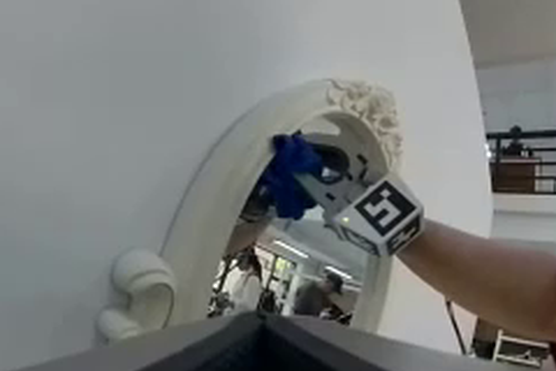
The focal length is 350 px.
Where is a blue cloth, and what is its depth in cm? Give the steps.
Pixel: (295, 158)
Edge pixels: (283, 216), (301, 132)
Size in the image = √((301 − 283)² + (216 − 132)²) = 86 px
True size ≈ 11.9 cm
Depth = focal length × true size / size in the image = 350 × 11.9 / 86 = 48.4 cm
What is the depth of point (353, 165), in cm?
44.4
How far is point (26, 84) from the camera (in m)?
0.273
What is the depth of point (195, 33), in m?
0.397
